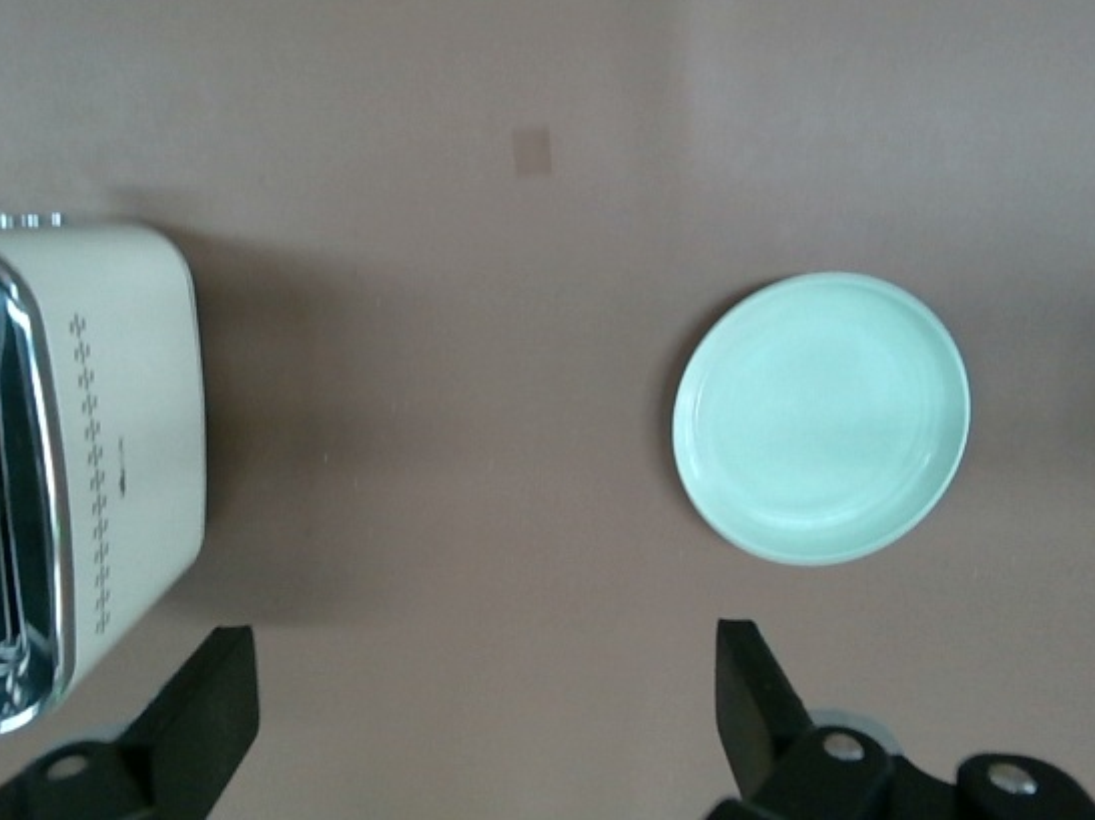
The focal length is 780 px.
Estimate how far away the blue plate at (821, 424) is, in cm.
52.4
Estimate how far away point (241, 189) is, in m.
0.506
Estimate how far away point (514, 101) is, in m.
0.497
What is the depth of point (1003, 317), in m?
0.526
